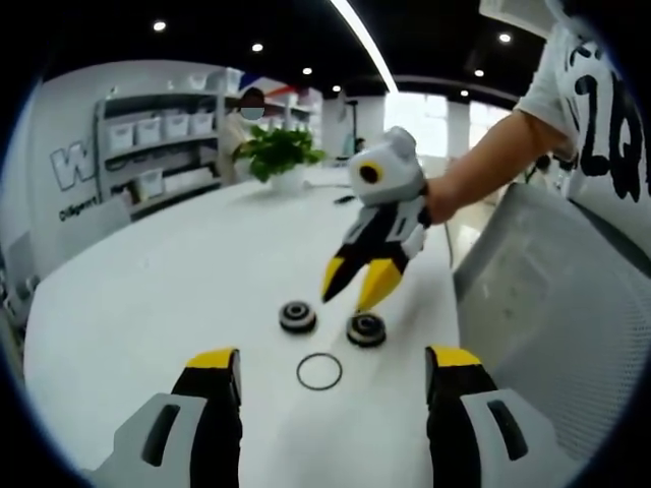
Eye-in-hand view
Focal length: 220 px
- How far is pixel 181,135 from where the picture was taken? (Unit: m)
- 1.586m
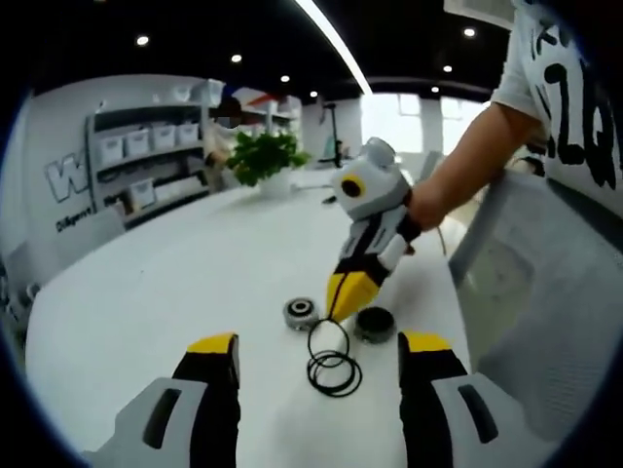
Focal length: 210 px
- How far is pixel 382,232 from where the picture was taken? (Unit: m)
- 0.202m
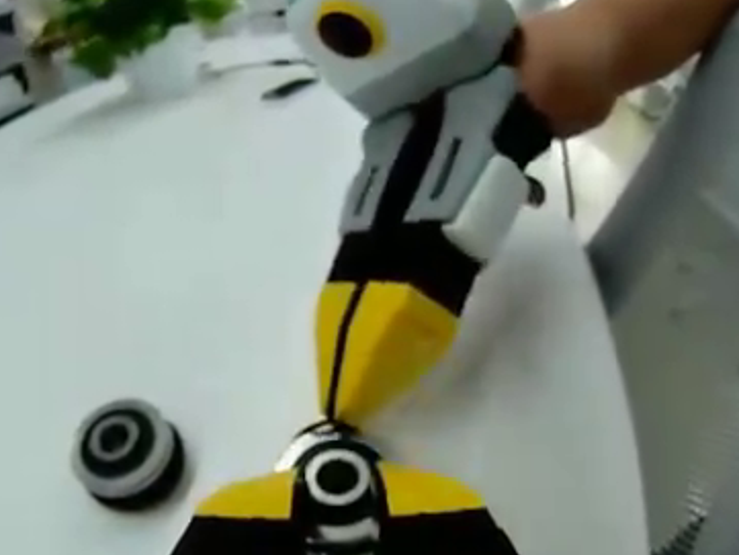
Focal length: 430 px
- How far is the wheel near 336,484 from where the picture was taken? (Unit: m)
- 0.124m
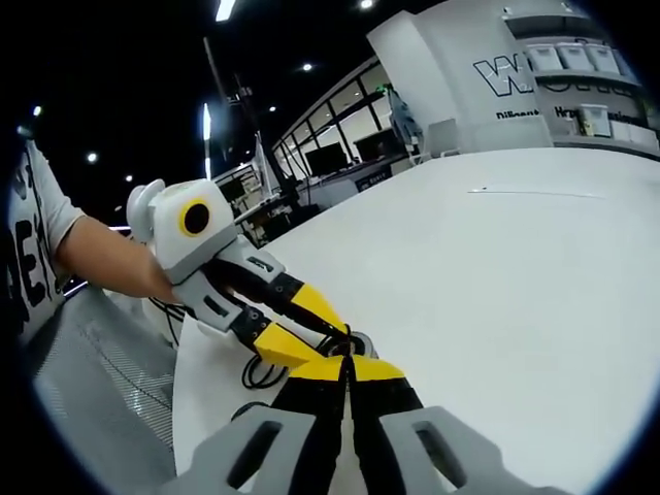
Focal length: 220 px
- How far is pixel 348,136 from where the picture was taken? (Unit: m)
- 3.656m
